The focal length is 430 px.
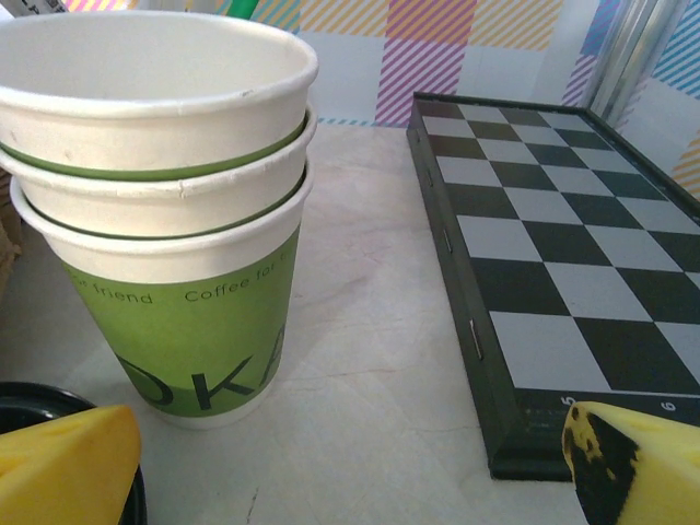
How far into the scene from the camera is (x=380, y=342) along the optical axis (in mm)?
230

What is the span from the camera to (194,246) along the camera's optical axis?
0.107 meters

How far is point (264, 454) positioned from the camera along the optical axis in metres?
0.178

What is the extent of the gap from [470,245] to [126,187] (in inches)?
7.31

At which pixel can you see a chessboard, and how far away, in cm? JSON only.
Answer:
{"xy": [569, 264], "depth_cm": 23.0}

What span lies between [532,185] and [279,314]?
0.717 feet

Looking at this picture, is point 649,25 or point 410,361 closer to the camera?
point 410,361

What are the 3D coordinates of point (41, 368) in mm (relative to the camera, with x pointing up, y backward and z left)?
(-49, -200, 143)

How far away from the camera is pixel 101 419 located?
8.1 cm

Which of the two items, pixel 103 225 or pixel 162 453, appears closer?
pixel 103 225

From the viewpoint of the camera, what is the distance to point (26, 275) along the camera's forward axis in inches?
9.66

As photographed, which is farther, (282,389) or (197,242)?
(282,389)

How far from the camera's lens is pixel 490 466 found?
0.590ft

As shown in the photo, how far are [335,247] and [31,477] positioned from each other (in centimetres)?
23.5

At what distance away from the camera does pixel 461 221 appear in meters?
0.255

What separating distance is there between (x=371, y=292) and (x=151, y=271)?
163 millimetres

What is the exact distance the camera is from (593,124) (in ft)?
1.337

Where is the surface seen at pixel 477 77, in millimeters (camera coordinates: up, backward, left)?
(208, -474, -147)
